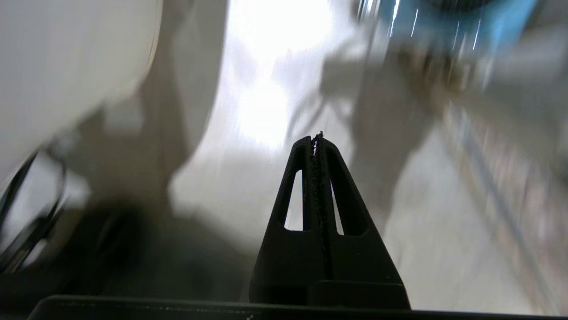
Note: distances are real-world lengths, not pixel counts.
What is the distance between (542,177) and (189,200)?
1.734ft

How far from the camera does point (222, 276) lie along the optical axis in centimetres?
53.0

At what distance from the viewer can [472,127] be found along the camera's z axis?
336 mm

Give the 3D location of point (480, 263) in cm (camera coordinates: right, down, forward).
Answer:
(34.7, 17.8, 49.0)

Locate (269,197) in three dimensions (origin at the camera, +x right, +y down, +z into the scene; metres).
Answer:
(-0.023, 0.062, 0.487)

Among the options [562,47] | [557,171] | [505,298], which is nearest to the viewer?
[562,47]

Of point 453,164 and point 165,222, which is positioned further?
point 165,222

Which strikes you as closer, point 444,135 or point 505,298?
point 444,135

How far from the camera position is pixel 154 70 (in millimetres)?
385

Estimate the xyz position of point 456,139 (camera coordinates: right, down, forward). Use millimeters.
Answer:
(213, -27, 344)

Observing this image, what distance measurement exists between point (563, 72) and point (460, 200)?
8.27 inches

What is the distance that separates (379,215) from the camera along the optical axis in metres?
0.476

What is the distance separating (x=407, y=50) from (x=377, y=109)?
0.262 feet

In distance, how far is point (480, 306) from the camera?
1.772ft

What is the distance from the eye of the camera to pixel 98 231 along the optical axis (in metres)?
0.454

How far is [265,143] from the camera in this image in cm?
43.1

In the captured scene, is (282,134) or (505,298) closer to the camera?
(282,134)

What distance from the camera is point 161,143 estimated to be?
0.451 m

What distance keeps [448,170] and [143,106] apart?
46.0cm

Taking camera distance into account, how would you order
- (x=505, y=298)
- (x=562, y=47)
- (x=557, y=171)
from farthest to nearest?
(x=505, y=298), (x=557, y=171), (x=562, y=47)

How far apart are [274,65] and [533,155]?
1.126 feet

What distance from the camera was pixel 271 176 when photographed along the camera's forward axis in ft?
1.519

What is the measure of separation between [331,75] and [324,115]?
57 millimetres
